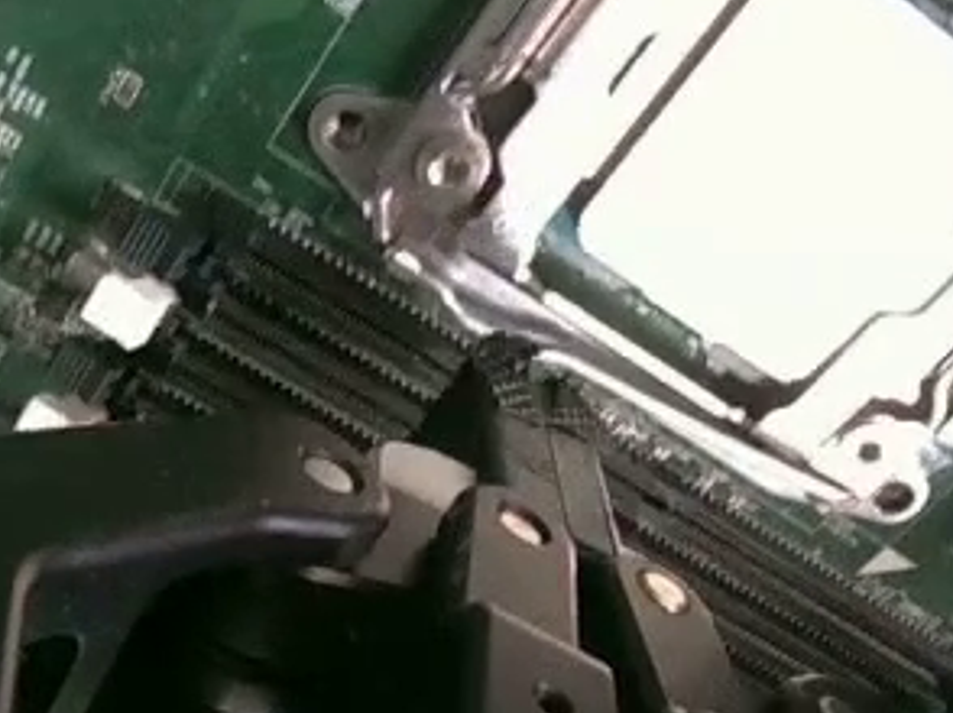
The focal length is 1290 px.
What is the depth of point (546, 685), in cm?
9.3
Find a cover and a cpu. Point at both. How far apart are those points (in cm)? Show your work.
Cover: pixel (672, 27), depth ≈ 14.5 cm
Cpu: pixel (818, 137), depth ≈ 15.0 cm
Difference across the image ≈ 2.1 cm
Depth difference = 15.0 − 14.5 = 0.5 cm
Total distance = √(difference across the image² + depth difference²) = √(2.1² + 0.5²) = 2.2 cm
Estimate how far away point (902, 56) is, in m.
0.144
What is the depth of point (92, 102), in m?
0.159
